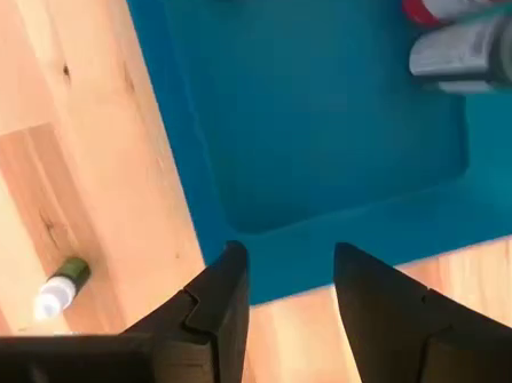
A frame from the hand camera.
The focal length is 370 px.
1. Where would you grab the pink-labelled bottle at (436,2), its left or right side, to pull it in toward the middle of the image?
left
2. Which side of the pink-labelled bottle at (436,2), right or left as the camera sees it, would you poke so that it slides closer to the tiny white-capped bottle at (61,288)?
right
